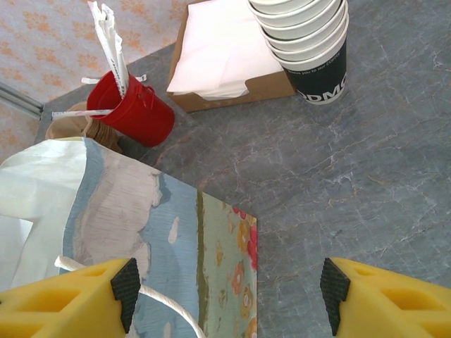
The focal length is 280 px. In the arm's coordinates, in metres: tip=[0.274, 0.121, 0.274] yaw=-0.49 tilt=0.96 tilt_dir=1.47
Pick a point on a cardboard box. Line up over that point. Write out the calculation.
Cardboard box: at (271, 86)
Where the gripper would land: (341, 281)
Error right in the picture ≈ -0.051 m
Error up in the picture ≈ 0.262 m
Picture right, in the arm's axes = (cos(yaw), sin(yaw)) = (cos(-0.49), sin(-0.49)) = (0.882, -0.471)
Picture up, in the arm's axes = (-sin(yaw), cos(yaw)) = (0.471, 0.882)
Move = error right * picture right + error up * picture up = -0.051 * (0.882, -0.471) + 0.262 * (0.471, 0.882) = (0.078, 0.255) m
New position = tip + move = (0.274, 0.121) + (0.078, 0.255) = (0.352, 0.376) m
Length of the move = sqrt(0.078^2 + 0.255^2) = 0.267 m
Lined up to begin with (within 0.02 m)? 0.267 >= 0.02, so no
